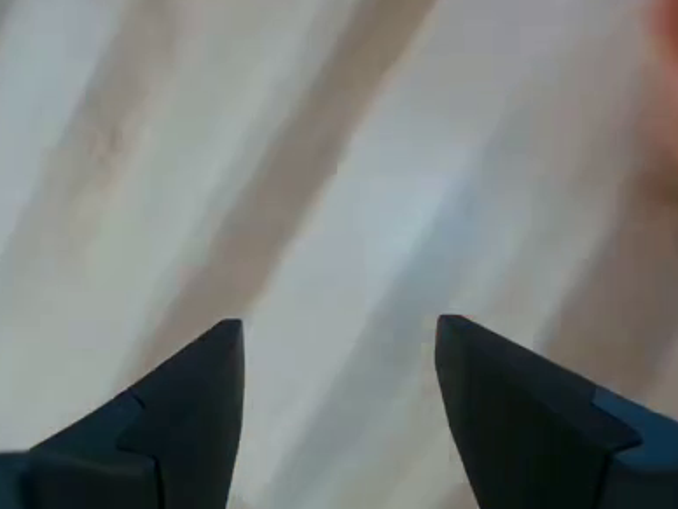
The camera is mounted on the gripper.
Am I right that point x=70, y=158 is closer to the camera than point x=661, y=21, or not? No.
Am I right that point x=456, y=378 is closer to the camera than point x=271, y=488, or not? Yes.
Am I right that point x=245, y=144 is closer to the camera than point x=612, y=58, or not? No.
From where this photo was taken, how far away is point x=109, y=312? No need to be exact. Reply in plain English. The camera depth at point x=109, y=312 is 25 cm.
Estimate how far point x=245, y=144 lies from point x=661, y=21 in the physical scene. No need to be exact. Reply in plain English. Measured in 3D, the distance from point x=661, y=21 to point x=245, y=144 is 15 cm.
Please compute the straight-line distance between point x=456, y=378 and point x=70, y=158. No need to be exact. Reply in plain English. Point x=456, y=378 and point x=70, y=158 sit about 23 cm from each other.
